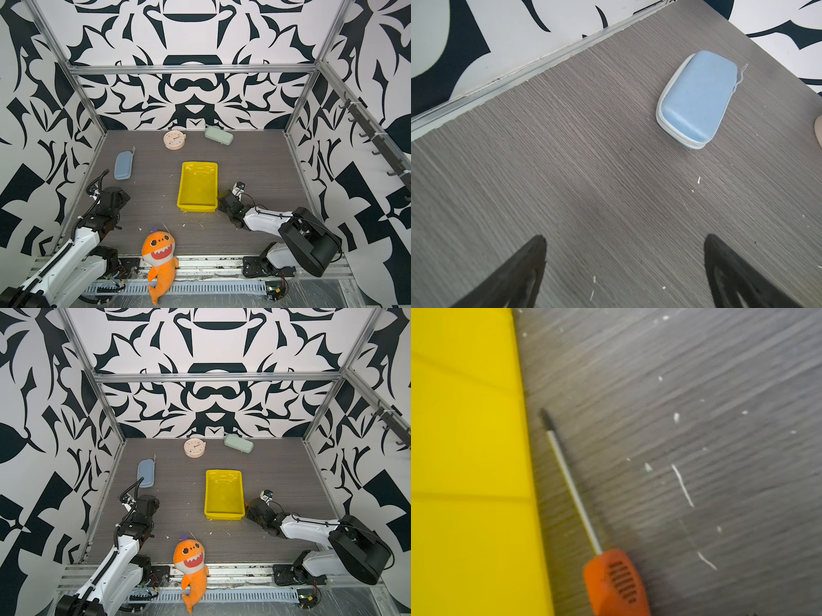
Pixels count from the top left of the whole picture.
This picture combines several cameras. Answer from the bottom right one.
Which is nearer to the camera, would you say: the spot at 413,403 or the spot at 592,374? Answer: spot at 413,403
Which is nearer to the camera, would you say: the spot at 721,431 or the spot at 579,559? Answer: spot at 721,431
Which is nearer to the camera, would you say: the spot at 583,440 or the screwdriver at 613,572? Answer: screwdriver at 613,572
Report the depth value at the spot at 726,538. (in millimeters) Leave out the unit. Answer: 99
Does the spot at 737,557 sit beyond the 140 mm mark from the camera? (Y/N) Answer: N.
